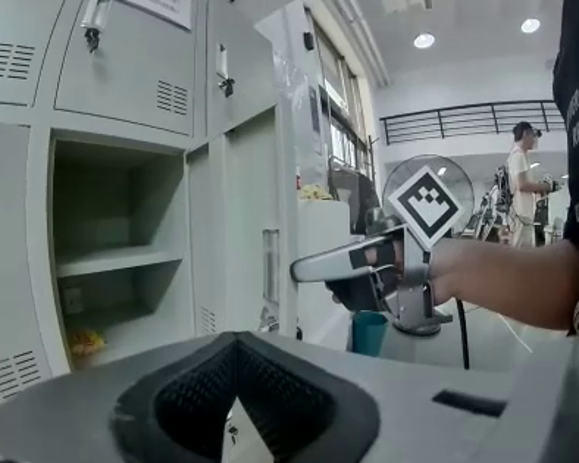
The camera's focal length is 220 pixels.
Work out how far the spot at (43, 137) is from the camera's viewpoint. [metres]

It's roughly 0.169m from the lens.

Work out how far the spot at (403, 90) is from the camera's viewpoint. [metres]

It's roughly 5.493m from the lens.

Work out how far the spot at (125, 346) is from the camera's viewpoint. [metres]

It's roughly 0.382m from the lens.

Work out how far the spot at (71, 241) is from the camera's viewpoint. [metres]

It's roughly 0.426m from the lens.

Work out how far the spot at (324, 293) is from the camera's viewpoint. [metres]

It's roughly 0.839m from the lens.

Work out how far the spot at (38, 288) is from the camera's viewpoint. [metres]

It's roughly 0.174m from the lens.

